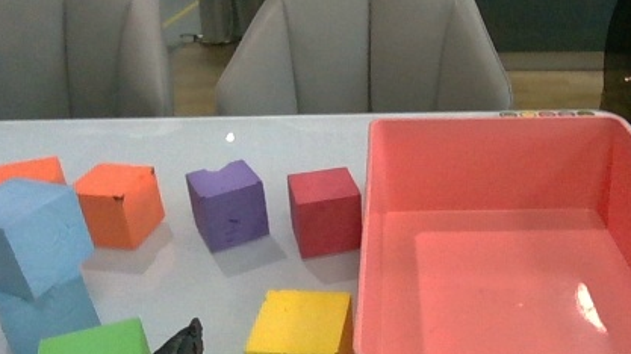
What left-right shift would put the TCP in line with the blue block near column 20, row 236?
[A] 24.9 centimetres to the right [B] 24.9 centimetres to the left
B
How far ahead of your fingertips is the blue block near column 20, row 236, counting only the way the gripper faces?
[A] 2.9 centimetres [B] 6.0 centimetres [C] 12.4 centimetres [D] 25.7 centimetres
D
